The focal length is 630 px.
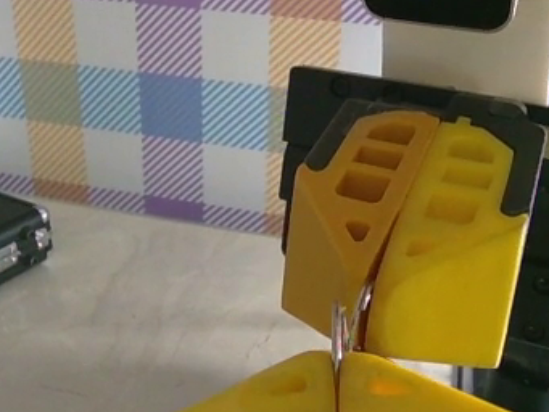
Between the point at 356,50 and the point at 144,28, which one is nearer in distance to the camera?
the point at 356,50

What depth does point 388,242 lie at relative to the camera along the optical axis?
0.121 m

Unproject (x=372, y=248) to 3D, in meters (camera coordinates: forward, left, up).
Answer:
(0.117, -0.018, -0.008)

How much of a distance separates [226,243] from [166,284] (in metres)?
0.100

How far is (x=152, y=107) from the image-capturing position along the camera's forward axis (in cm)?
84.6

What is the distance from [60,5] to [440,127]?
0.777 m

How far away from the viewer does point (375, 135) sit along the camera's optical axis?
6.03 inches

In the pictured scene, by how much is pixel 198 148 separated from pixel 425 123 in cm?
71.4

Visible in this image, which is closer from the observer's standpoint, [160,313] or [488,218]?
[488,218]

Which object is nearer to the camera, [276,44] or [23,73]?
[276,44]

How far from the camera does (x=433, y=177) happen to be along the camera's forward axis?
135 mm

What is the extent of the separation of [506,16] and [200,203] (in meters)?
0.750

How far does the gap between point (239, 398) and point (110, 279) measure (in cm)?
63.6

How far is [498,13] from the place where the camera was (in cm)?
15.6

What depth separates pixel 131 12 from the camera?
796 millimetres

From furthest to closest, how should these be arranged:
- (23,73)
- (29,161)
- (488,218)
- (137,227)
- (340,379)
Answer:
(29,161) > (23,73) > (137,227) > (488,218) > (340,379)

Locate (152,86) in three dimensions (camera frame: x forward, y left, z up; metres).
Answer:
(0.833, 0.159, 0.157)

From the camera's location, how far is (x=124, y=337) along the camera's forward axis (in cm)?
60.7

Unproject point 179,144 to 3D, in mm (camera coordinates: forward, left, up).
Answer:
(857, 126, 84)

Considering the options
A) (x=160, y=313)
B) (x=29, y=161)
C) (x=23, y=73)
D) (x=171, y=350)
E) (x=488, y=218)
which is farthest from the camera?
(x=29, y=161)

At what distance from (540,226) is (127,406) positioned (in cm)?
43.4

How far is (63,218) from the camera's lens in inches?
31.72

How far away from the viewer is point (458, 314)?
11.6 centimetres
